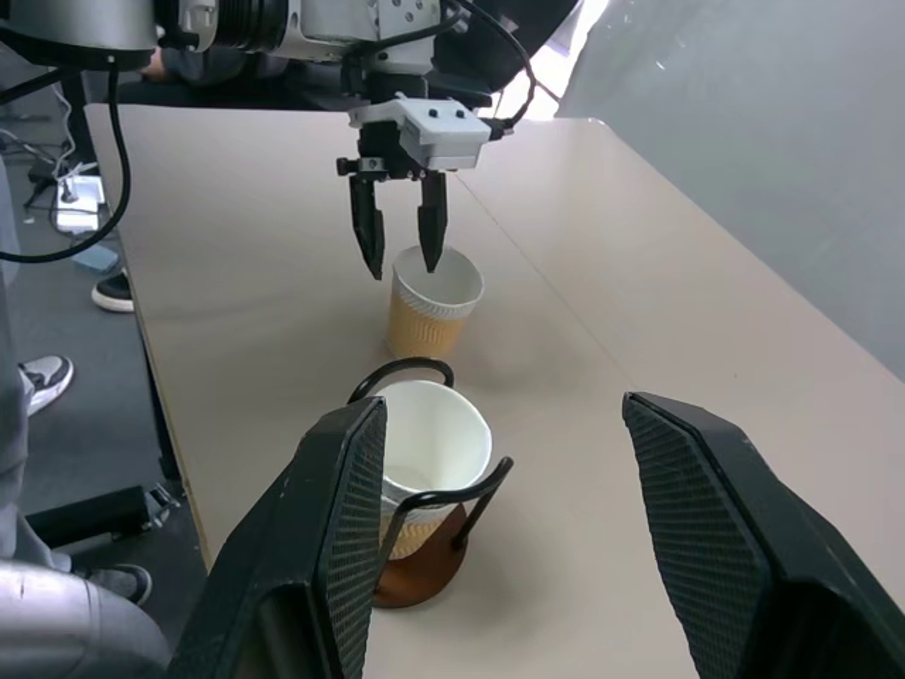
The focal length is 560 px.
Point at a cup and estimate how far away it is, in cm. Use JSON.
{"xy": [431, 304], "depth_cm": 41.8}
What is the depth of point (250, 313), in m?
0.47
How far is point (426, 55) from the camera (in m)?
0.37
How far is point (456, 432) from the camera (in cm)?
33.0
